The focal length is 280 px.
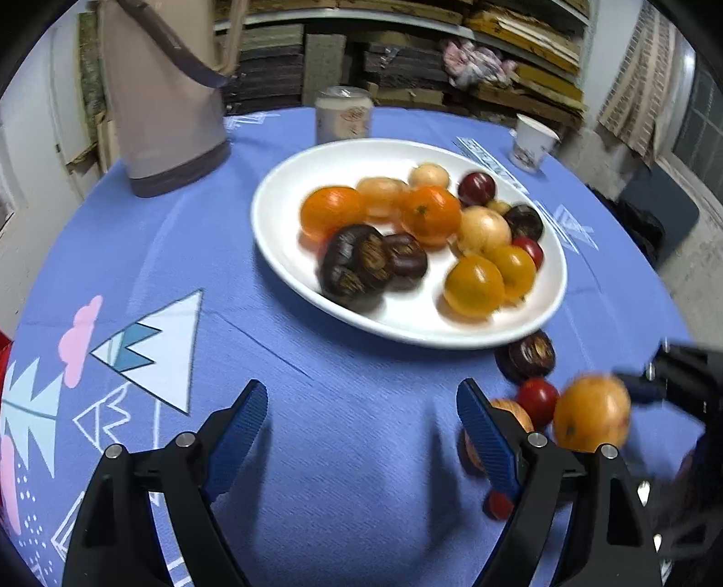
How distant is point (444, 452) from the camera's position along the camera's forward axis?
12.8cm

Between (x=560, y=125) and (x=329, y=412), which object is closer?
(x=329, y=412)

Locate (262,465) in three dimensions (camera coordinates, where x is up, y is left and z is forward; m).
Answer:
(-0.088, 0.051, 0.118)

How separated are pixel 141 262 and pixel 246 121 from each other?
34.3 cm

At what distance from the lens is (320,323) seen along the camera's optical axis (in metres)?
0.173

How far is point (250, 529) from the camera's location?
0.309ft

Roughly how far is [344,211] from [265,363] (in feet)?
0.348

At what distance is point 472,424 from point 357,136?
0.292m

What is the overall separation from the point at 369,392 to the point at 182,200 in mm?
286

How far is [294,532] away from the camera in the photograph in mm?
97

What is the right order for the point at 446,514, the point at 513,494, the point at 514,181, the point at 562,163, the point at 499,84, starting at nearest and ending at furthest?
1. the point at 513,494
2. the point at 446,514
3. the point at 514,181
4. the point at 499,84
5. the point at 562,163

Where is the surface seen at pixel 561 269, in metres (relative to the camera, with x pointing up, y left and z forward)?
(0.021, -0.156, 0.178)

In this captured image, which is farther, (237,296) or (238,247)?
(238,247)

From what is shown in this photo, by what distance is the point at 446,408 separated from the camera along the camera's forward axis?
14.4 centimetres

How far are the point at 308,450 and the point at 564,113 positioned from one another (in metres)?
1.750

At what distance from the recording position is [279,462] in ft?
0.393

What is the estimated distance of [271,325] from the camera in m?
0.170

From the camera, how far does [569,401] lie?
0.094 metres

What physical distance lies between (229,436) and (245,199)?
240mm

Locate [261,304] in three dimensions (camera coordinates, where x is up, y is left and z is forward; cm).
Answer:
(-0.7, 6.6, 17.9)

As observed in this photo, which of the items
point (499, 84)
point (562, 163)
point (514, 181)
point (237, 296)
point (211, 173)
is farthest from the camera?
point (562, 163)

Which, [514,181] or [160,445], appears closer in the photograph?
[160,445]

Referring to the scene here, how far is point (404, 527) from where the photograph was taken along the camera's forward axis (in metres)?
0.102
